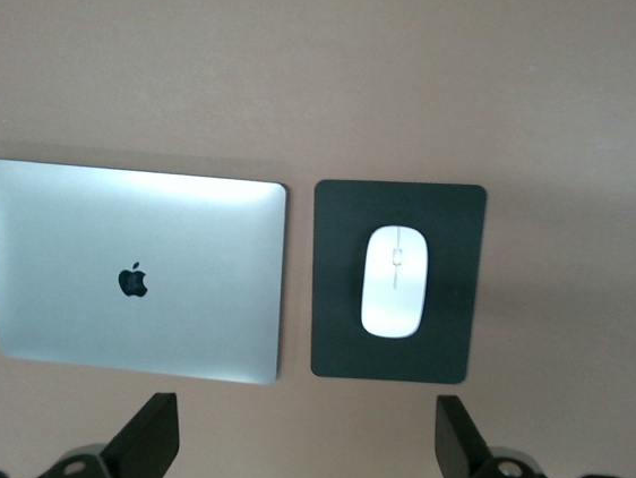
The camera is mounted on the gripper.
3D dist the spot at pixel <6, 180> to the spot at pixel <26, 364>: 20.3 cm.
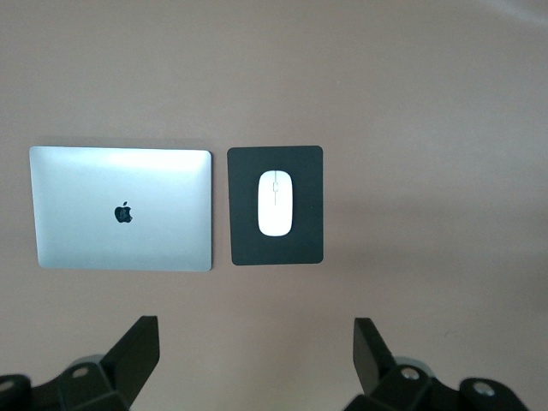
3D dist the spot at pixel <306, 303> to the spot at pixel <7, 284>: 54.0 cm.
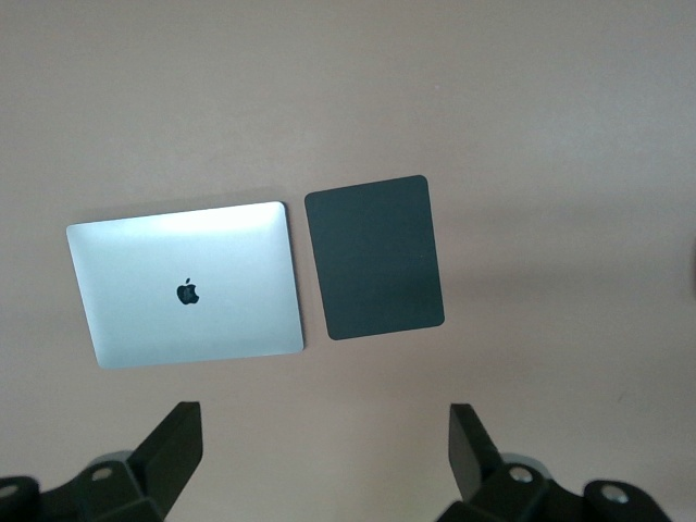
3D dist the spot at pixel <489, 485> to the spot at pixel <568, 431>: 61.5 cm.
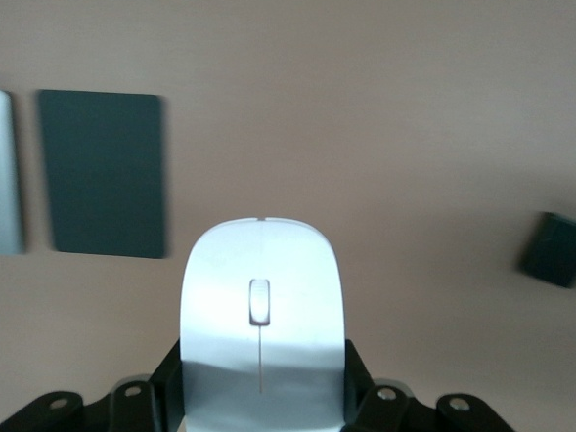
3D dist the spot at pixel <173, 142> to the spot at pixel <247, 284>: 37.4 cm.
